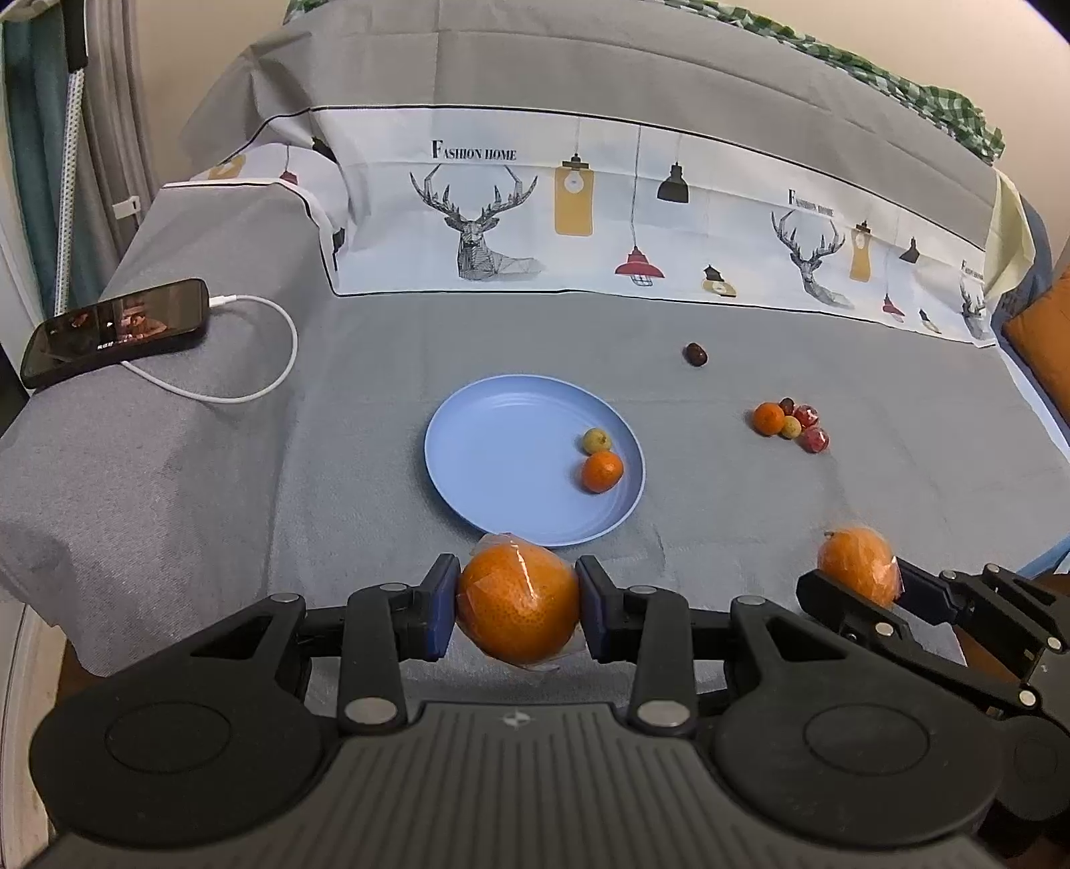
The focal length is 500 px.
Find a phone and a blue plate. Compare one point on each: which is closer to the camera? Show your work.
Phone: at (165, 318), depth ≈ 28.4 cm
Blue plate: at (503, 456), depth ≈ 45.3 cm
Depths: 28.4 < 45.3
Closer to the camera: phone
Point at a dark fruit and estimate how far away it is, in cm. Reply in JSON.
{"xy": [693, 351], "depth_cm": 58.8}
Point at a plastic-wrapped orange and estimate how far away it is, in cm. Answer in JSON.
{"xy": [856, 556], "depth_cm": 15.9}
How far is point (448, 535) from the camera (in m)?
0.398
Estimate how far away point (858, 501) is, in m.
0.467
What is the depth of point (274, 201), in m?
0.443
